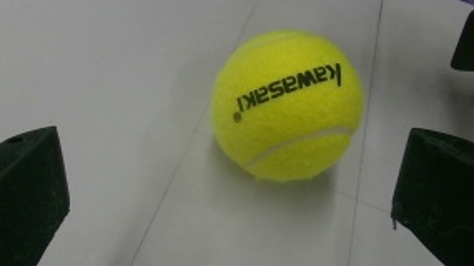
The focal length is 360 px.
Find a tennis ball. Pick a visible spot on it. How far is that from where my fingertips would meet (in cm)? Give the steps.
Where the fingertips would meet: pixel (223, 159), depth ≈ 10.8 cm
Tennis ball: pixel (286, 90), depth ≈ 13.5 cm
Ahead = object depth − fingertip depth = 13.5 − 10.8 = 2.7 cm
Right of the fingertips ≈ 2.5 cm
Down from the fingertips ≈ -2.7 cm
Distance = √(ahead² + right² + down²) = √(2.7² + 2.5² + (-2.7)²) = 4.6 cm
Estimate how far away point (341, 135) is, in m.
0.144
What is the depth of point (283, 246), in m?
0.167
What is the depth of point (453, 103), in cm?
25.1
